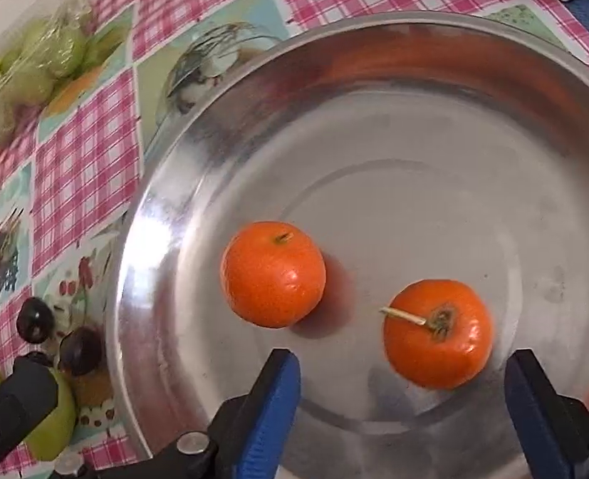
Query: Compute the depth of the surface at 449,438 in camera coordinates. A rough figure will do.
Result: 14 centimetres
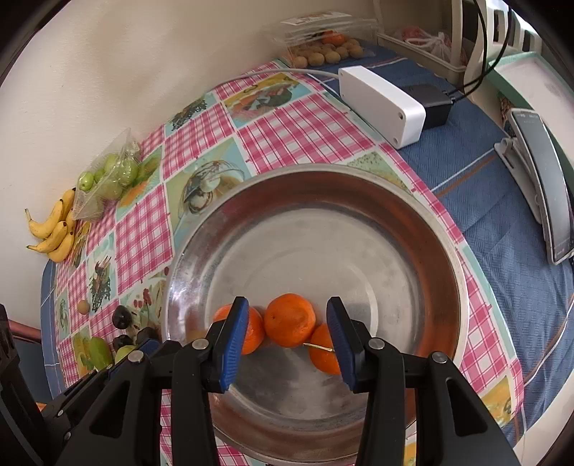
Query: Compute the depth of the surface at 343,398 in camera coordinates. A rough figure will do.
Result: 13 centimetres
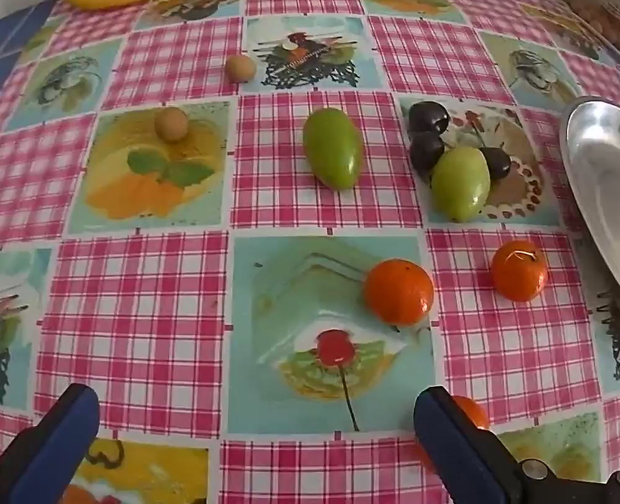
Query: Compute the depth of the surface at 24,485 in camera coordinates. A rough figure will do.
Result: 5 centimetres
